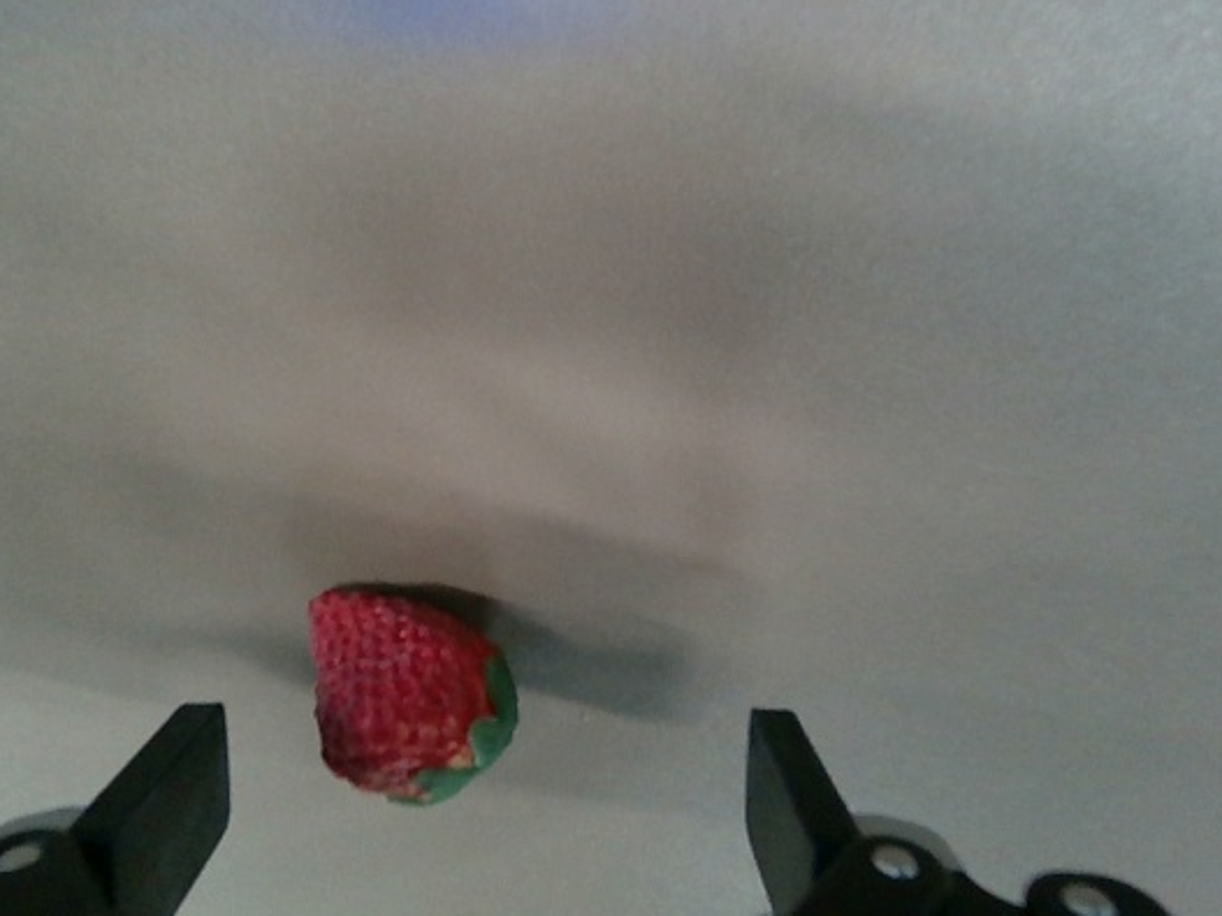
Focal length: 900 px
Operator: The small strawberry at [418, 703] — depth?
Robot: 5.5 inches
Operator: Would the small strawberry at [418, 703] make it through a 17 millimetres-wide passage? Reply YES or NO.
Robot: NO
